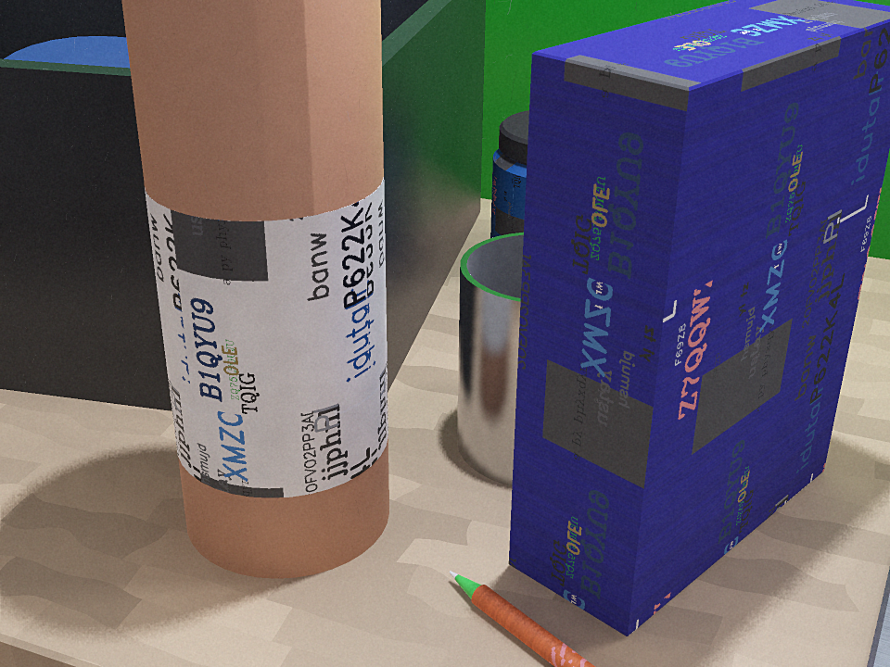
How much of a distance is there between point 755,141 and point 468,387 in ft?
0.62

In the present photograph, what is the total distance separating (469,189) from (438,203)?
101 mm

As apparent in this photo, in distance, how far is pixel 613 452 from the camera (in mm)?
396

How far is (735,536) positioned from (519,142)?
26.1 centimetres

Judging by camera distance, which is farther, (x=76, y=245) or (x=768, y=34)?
(x=76, y=245)

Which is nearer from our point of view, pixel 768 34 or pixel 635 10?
pixel 768 34

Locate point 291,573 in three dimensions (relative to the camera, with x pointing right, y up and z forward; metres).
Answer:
(-0.062, -0.097, 0.452)

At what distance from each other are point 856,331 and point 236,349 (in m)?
0.40

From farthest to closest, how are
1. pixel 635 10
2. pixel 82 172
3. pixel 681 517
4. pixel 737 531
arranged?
1. pixel 635 10
2. pixel 82 172
3. pixel 737 531
4. pixel 681 517

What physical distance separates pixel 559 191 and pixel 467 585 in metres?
0.16

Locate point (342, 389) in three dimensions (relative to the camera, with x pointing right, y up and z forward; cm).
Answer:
(-3.9, -2.1, 42.3)

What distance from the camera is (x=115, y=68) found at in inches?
19.48

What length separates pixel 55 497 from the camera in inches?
19.65

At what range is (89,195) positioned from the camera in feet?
1.69

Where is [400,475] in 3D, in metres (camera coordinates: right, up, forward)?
(-0.020, -0.065, 0.516)

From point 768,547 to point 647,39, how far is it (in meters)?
0.22

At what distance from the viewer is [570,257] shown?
0.38m

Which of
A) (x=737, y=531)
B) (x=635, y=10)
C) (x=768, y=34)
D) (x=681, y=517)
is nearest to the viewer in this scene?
(x=768, y=34)

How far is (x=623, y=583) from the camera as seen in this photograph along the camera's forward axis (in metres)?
0.41

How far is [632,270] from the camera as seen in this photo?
362 mm

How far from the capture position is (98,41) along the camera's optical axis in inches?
26.40

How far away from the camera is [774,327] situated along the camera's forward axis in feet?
1.40
